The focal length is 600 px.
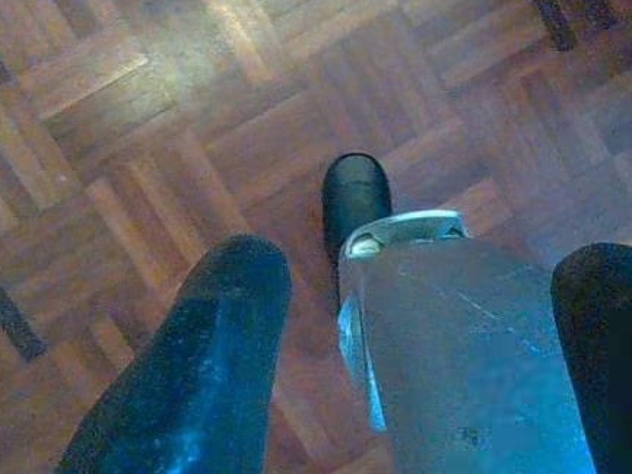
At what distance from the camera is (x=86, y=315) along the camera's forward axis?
662 millimetres

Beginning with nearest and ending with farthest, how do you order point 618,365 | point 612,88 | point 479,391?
1. point 618,365
2. point 479,391
3. point 612,88

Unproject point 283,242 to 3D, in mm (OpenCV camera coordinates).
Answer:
(-34, 7, 647)

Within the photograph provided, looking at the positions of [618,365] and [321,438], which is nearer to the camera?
[618,365]

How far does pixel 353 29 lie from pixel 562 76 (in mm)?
234

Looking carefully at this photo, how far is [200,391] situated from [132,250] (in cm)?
61.7

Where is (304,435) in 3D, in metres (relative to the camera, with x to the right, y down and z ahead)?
(-0.012, 0.224, 0.664)

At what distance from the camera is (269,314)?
0.087m

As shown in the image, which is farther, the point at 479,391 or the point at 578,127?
the point at 578,127

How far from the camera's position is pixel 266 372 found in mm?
86

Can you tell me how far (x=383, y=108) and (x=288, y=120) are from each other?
0.102 metres

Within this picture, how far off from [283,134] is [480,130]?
21.3cm

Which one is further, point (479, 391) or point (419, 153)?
point (419, 153)

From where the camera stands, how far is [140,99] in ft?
2.078

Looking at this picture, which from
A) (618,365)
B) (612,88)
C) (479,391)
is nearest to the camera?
(618,365)

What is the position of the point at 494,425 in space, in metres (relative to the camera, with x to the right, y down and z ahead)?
(0.035, 0.038, 0.113)

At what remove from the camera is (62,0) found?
626 millimetres

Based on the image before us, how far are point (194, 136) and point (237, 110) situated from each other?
5.3 cm

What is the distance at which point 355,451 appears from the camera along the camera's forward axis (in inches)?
26.17

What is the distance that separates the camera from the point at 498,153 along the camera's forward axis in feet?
2.061

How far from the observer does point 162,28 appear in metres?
0.625

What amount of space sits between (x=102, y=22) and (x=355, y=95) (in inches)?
10.59

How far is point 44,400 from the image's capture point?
673 millimetres
